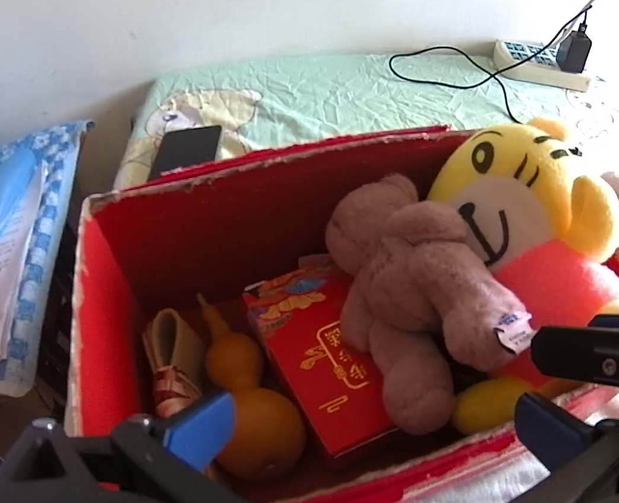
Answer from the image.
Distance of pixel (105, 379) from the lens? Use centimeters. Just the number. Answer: 19.9
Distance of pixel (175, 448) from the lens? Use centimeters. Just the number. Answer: 10.0
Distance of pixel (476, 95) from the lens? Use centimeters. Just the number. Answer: 56.0
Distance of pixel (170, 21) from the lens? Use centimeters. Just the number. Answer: 56.6
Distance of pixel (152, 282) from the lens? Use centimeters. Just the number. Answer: 30.0
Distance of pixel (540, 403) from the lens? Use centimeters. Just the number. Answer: 10.8
